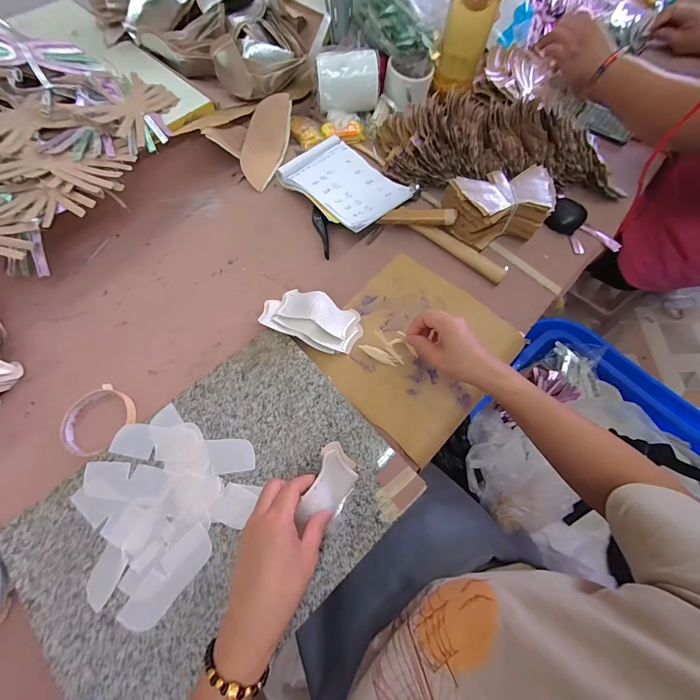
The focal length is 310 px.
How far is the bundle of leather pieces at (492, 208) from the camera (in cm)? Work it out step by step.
Endpoints: (442, 206), (555, 188)
True size ≈ 19.1 cm
Size in pixels = √((555 − 442)² + (206 − 188)²) = 114 px
Depth = focal length × true size ÷ size in pixels = 310 × 19.1 ÷ 114 = 51.9 cm
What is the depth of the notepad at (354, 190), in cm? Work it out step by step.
Endpoints: (277, 170), (415, 190)
True size ≈ 24.3 cm
Size in pixels = √((415 − 277)² + (190 − 170)²) = 139 px
Depth = focal length × true size ÷ size in pixels = 310 × 24.3 ÷ 139 = 54.2 cm
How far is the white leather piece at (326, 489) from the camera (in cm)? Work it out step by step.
Endpoints: (340, 444), (299, 537)
True size ≈ 11.4 cm
Size in pixels = √((340 − 299)² + (537 − 444)²) = 102 px
Depth = focal length × true size ÷ size in pixels = 310 × 11.4 ÷ 102 = 34.6 cm
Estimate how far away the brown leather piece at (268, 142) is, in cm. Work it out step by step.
Endpoints: (284, 93), (256, 190)
True size ≈ 19.0 cm
Size in pixels = √((284 − 256)² + (190 − 93)²) = 101 px
Depth = focal length × true size ÷ size in pixels = 310 × 19.0 ÷ 101 = 58.3 cm
